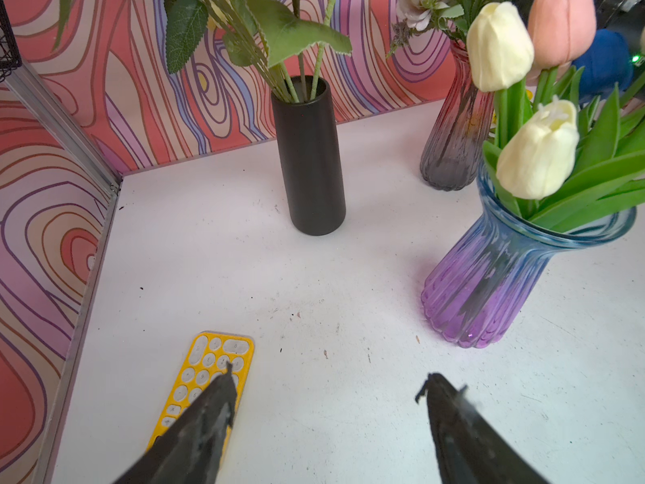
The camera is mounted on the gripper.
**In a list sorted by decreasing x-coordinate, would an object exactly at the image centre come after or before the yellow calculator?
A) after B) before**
B

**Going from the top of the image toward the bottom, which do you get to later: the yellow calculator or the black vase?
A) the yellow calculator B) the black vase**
A

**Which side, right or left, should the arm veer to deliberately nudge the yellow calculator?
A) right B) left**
B

